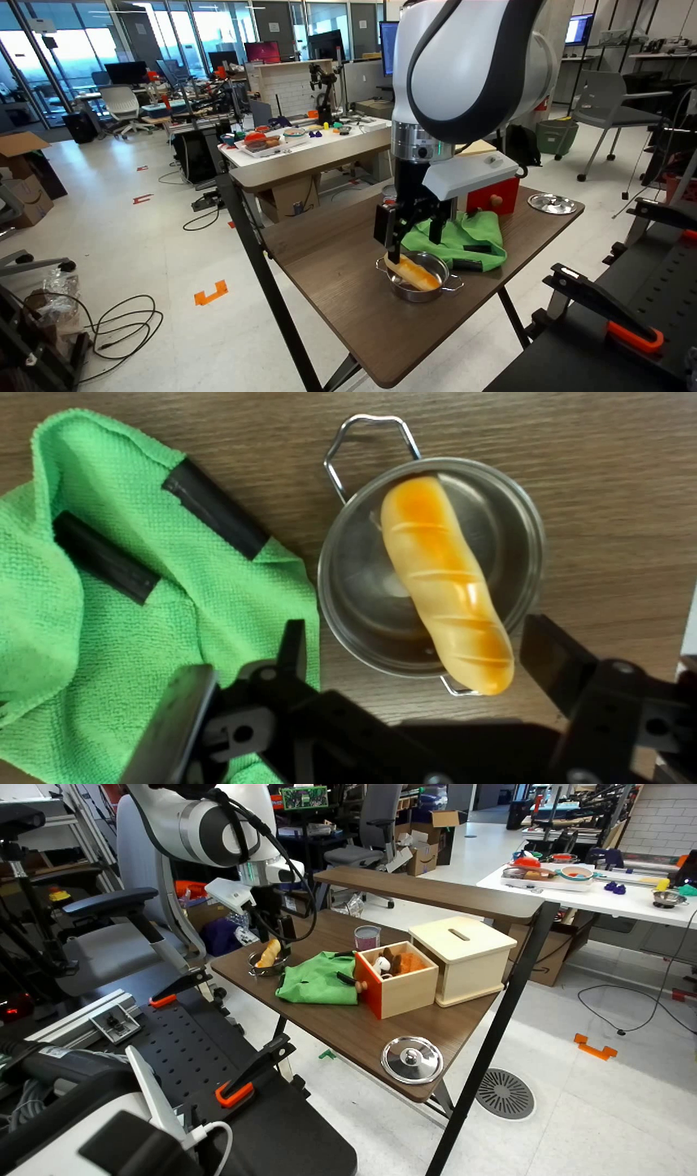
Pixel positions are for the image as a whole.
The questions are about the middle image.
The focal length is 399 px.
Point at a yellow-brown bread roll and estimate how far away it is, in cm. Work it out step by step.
Position in the image: (446, 582)
Opposite edges: (398, 484), (496, 694)
Apparent size = √((496 − 398)² + (694 − 484)²) = 232 px
True size ≈ 9.8 cm
Distance from the camera = focal length × true size / apparent size = 399 × 9.8 / 232 = 16.9 cm
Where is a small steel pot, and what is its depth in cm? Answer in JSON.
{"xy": [348, 609], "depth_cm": 20.0}
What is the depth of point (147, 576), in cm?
18.8
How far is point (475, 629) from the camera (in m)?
0.163
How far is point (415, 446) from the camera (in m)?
0.179
